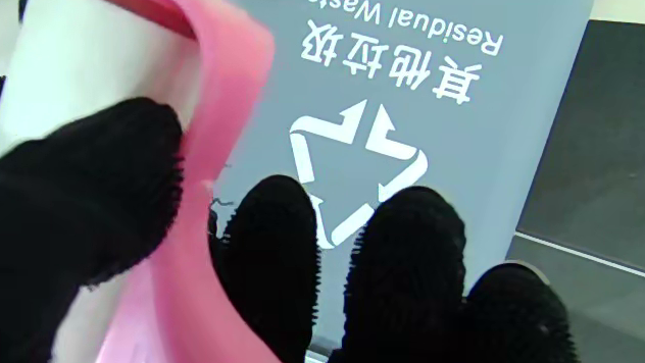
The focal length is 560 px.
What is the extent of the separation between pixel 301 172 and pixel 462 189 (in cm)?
8.8

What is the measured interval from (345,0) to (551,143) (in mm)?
233

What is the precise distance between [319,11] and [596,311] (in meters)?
0.300

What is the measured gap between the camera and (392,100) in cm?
33.1

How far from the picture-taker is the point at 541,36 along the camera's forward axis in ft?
1.104

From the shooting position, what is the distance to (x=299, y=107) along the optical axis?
329mm

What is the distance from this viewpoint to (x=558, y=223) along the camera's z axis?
472mm

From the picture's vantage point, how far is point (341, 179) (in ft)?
1.081

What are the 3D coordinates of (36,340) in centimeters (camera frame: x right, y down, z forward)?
(-3.5, 1.9, 6.2)

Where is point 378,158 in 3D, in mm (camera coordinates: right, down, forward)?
(29, -12, 330)

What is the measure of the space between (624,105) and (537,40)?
6.54 inches

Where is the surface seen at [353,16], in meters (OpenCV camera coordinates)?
(0.014, -0.089, 0.330)

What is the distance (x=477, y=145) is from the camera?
334mm

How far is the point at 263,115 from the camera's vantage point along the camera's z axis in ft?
1.077

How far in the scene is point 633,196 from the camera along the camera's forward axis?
455 mm

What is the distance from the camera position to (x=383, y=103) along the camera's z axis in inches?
13.00
